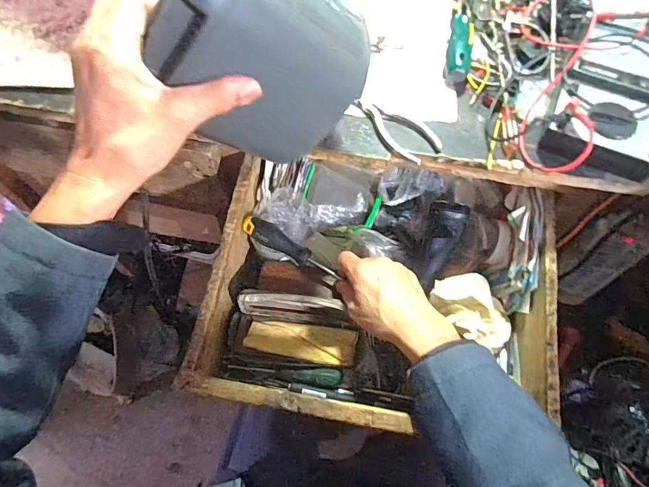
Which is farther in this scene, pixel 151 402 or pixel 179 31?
pixel 151 402

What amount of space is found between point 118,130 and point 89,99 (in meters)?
0.025

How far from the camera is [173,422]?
41.84 inches

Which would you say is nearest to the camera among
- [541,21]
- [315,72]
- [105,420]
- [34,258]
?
[34,258]

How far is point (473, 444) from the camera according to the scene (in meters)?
0.363

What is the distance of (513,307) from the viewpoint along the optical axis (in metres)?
0.523

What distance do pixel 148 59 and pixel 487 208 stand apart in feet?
1.475

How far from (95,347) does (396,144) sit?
0.956 metres

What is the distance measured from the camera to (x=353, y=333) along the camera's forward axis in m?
0.540

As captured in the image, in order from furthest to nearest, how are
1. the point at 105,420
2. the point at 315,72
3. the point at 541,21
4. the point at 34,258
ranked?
the point at 105,420
the point at 541,21
the point at 315,72
the point at 34,258

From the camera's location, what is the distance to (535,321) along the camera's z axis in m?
0.477

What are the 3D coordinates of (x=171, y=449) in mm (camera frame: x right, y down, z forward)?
(-382, 517, 1050)

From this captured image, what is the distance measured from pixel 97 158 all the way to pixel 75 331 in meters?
0.136

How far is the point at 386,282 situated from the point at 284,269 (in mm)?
157

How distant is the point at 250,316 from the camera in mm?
545

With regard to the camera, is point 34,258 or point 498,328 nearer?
point 34,258

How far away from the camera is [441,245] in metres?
0.549

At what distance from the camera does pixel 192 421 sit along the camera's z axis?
1070 millimetres

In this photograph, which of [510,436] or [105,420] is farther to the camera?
[105,420]

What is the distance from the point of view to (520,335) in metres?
0.514

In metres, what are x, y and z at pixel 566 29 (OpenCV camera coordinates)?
(0.293, -0.259, 0.507)

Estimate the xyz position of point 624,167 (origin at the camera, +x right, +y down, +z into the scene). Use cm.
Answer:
(29.7, -7.5, 41.5)

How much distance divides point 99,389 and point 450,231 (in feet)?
3.127
